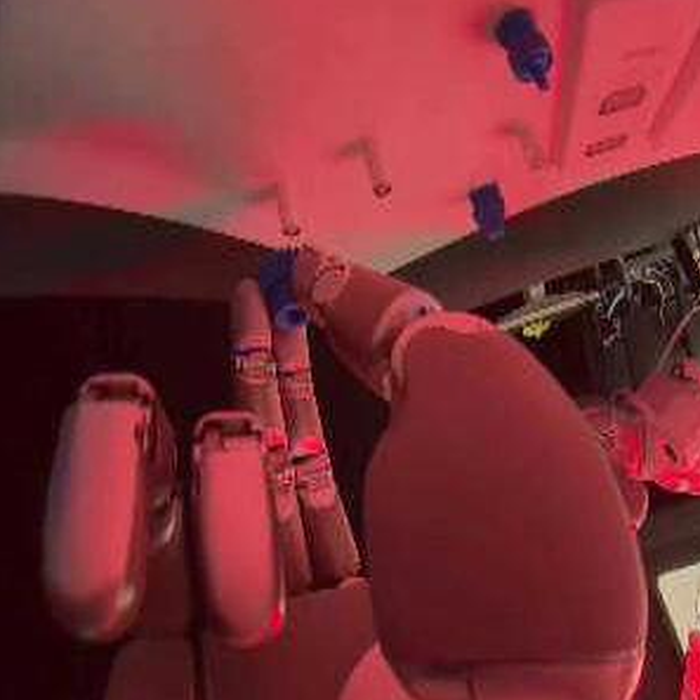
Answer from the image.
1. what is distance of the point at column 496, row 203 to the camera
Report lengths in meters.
0.182
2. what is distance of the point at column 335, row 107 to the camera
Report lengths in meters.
0.103
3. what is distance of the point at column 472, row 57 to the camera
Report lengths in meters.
0.091
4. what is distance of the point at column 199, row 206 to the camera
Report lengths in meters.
0.126
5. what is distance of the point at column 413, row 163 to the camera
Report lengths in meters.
0.146
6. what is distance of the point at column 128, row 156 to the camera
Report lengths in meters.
0.087
